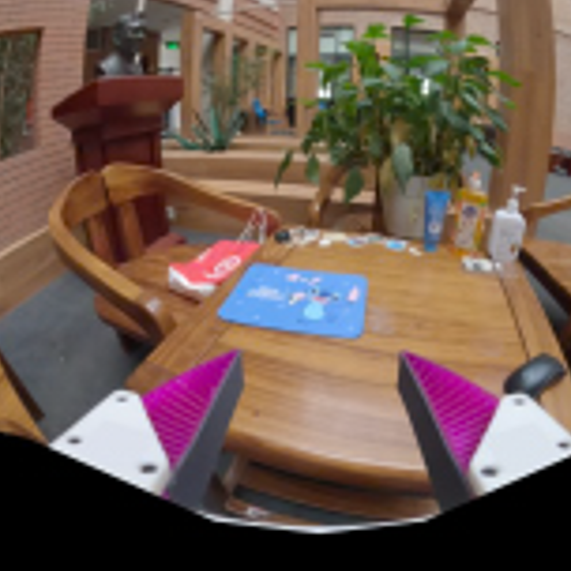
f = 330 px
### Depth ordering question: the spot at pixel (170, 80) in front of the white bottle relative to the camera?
no

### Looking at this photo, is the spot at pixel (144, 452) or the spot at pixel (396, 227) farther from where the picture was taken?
the spot at pixel (396, 227)

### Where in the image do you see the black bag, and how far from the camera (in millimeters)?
This image doesn't seem to have a black bag in it.

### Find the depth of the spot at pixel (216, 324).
574 mm

